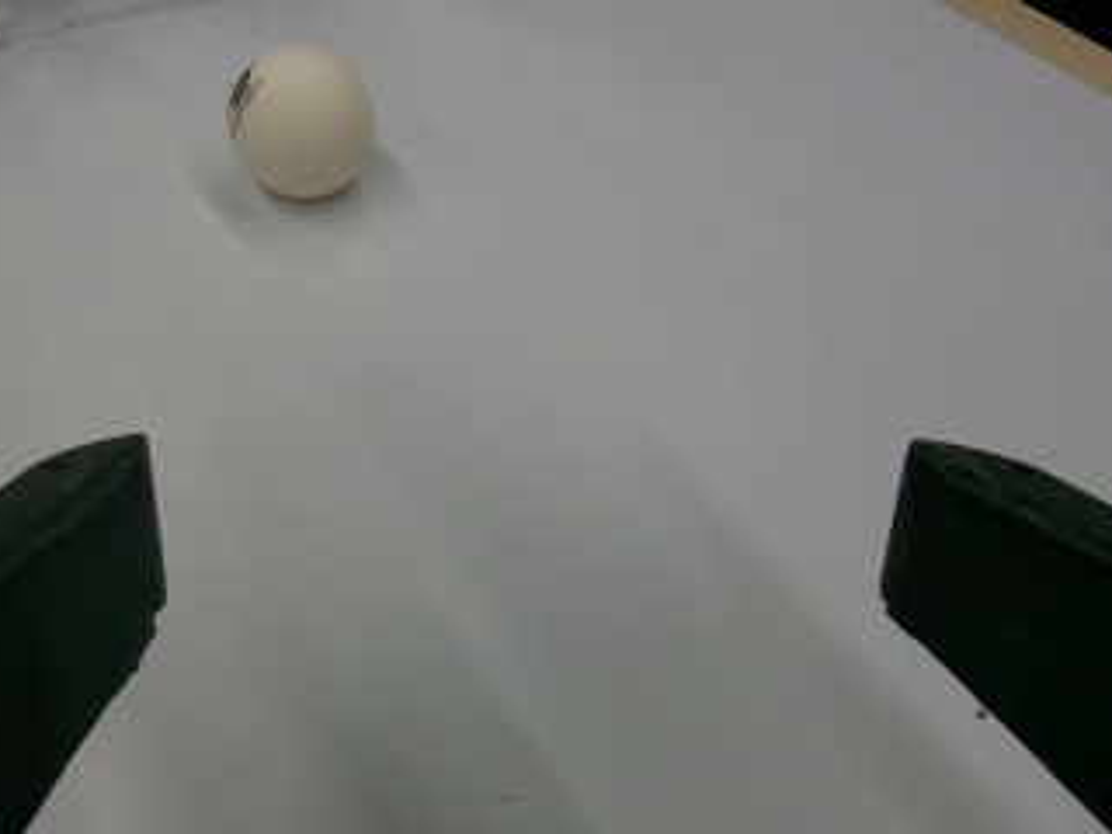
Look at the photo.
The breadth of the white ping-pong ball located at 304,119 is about 3.8 cm.
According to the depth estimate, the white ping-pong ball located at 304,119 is 19.4 cm from the camera.
